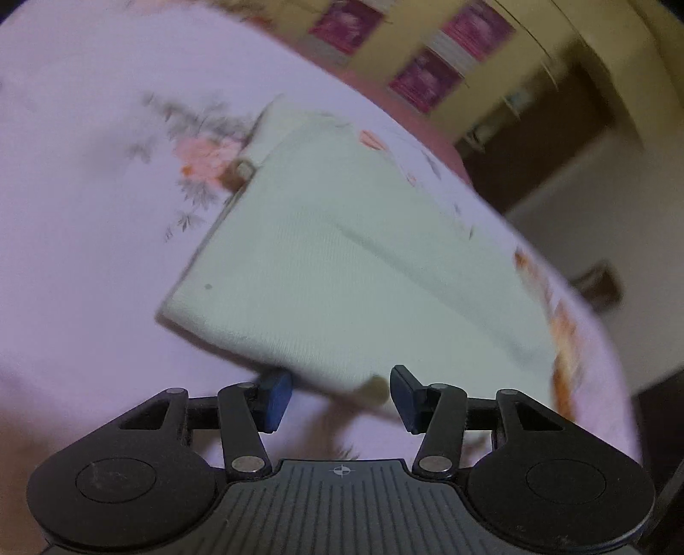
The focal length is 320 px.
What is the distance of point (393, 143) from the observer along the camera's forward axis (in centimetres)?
41.9

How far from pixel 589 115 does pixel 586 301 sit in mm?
1948

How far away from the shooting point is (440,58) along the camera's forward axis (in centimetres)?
178.7

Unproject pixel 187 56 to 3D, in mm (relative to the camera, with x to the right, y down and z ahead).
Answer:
(-166, -253, 228)

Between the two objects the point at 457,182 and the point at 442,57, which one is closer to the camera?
the point at 457,182

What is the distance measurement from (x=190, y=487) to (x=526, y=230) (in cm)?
360.6

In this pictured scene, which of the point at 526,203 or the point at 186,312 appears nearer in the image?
the point at 186,312

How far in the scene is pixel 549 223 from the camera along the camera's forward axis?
107.67 inches

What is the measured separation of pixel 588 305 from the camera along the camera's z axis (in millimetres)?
1983

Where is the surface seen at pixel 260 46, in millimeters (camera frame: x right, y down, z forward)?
(-124, -365, 340)

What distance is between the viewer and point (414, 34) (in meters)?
1.664

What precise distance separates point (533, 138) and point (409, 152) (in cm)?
301.6

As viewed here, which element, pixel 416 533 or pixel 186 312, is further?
pixel 186 312

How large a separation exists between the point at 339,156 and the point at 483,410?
245 millimetres

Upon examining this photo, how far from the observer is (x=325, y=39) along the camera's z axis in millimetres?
1749

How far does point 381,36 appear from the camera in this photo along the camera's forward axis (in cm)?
170.5

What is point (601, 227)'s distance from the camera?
213.8 centimetres
